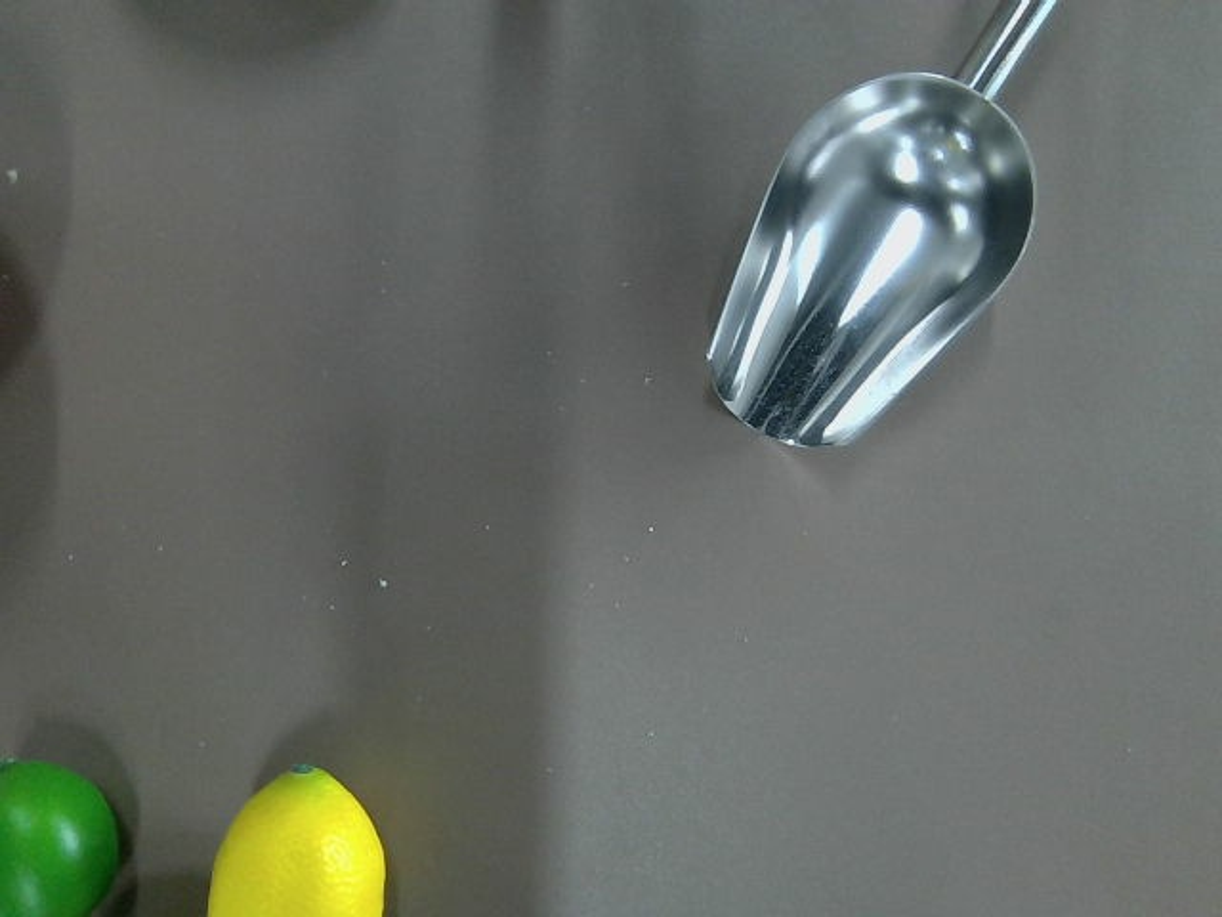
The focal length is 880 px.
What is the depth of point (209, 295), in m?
0.391
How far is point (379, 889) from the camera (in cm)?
35.9
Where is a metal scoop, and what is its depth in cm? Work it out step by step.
Pixel: (869, 260)
Opposite edges: (784, 154), (1013, 269)
Apparent size = sqrt((1013 - 784)**2 + (269 - 154)**2) = 256 px
True size ~ 9.8 cm
Depth = focal length * true size / apparent size = 880 * 9.8 / 256 = 33.7 cm
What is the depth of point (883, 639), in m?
0.375
